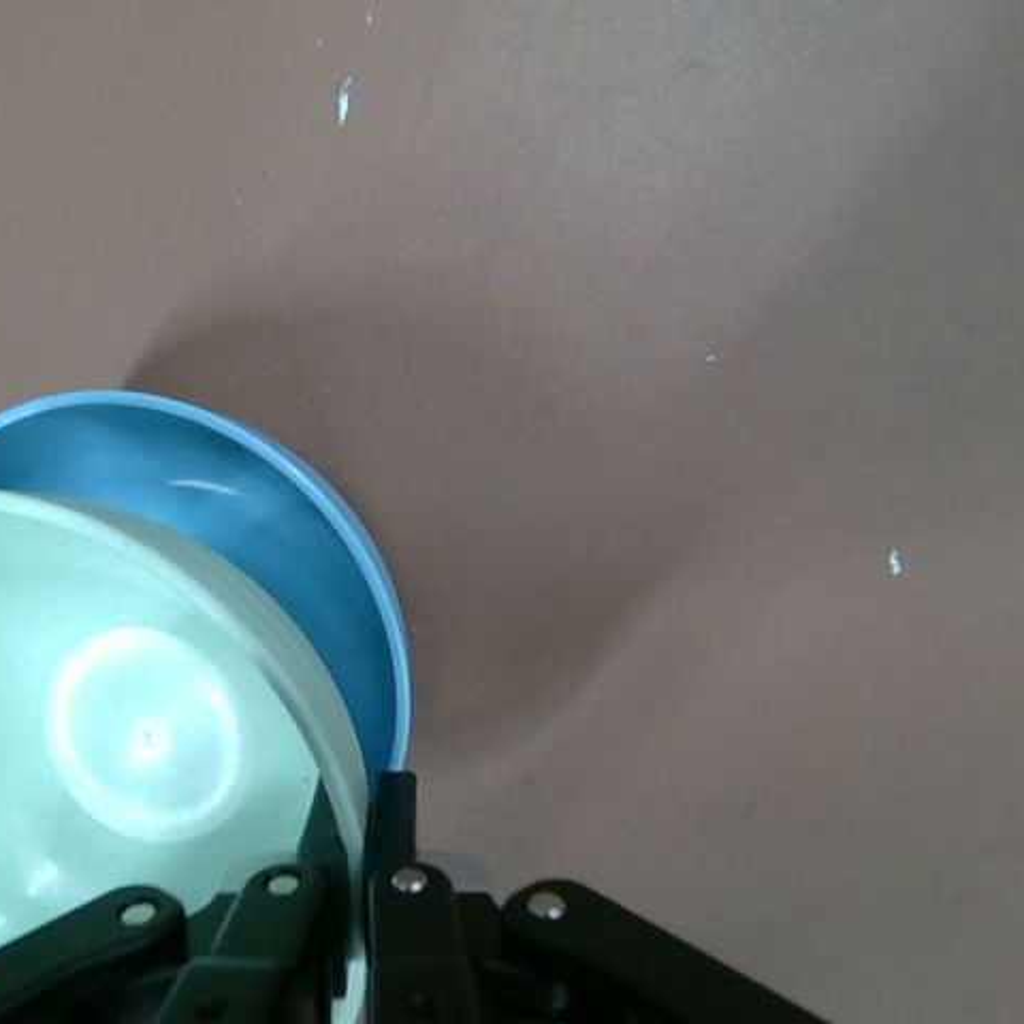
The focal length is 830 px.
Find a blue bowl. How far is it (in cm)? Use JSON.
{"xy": [312, 555], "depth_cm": 21.5}
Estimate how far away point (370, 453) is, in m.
0.22
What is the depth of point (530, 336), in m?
0.21
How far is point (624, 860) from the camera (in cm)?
23.0
